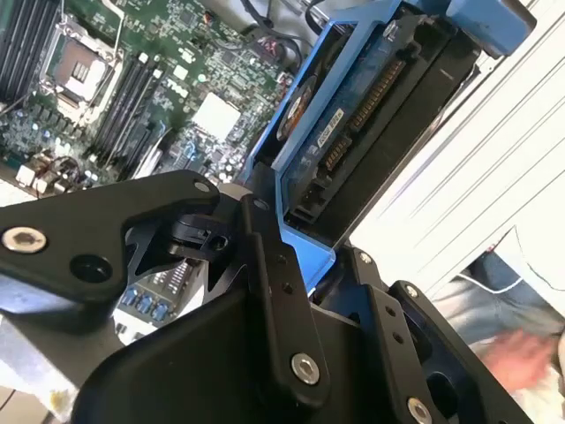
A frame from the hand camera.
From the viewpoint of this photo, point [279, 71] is 40 cm away.
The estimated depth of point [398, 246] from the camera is 54 cm.
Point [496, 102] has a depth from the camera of 44 cm.
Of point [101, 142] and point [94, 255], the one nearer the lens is point [94, 255].
